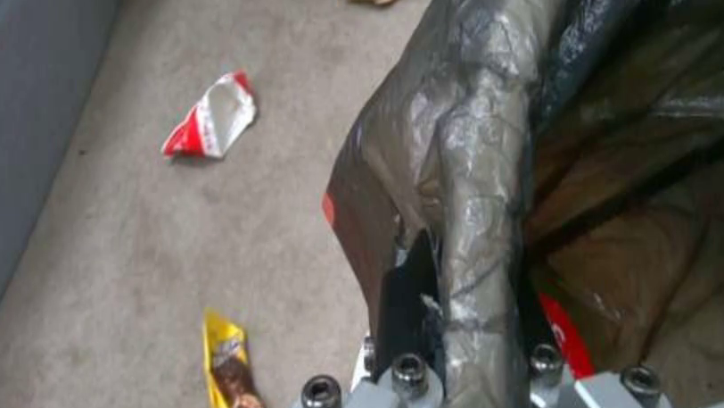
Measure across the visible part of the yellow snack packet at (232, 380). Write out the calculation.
Physical span ~ 4.9 cm
Edges: (207, 383), (251, 378)
Apparent span = sqrt((251 - 207)**2 + (383 - 378)**2) = 44 px
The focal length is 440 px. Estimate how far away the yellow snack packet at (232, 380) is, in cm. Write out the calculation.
Distance from the camera = focal length * physical span / apparent span = 440 * 4.9 / 44 = 49.0 cm
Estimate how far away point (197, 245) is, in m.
0.631
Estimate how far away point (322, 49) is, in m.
0.808
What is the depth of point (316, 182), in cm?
66.3
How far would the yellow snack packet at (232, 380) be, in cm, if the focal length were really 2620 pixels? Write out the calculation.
Distance from the camera = focal length * physical span / apparent span = 2620 * 4.9 / 44 = 291.8 cm
